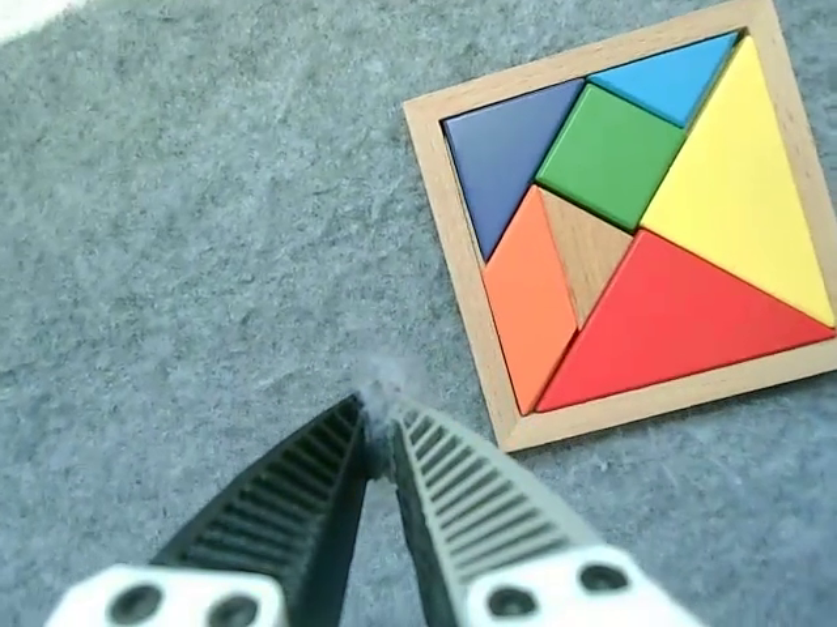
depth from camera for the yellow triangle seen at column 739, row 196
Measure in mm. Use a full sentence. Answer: The estimated depth of the yellow triangle seen at column 739, row 196 from the camera is 183 mm.
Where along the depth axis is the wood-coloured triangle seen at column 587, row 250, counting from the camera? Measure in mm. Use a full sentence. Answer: In camera coordinates, the wood-coloured triangle seen at column 587, row 250 has a depth of 187 mm.
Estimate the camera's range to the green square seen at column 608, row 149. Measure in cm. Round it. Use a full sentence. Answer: The camera is separated from the green square seen at column 608, row 149 by 19 cm.
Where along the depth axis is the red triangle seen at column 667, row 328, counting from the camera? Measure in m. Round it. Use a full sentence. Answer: The camera sees the red triangle seen at column 667, row 328 at a depth of 0.18 m.
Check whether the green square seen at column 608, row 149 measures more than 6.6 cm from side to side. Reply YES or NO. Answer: NO
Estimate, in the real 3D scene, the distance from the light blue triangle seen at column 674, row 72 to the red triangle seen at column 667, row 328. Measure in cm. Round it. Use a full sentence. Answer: The estimated distance from the red triangle seen at column 667, row 328 to the light blue triangle seen at column 674, row 72 is 8 cm.
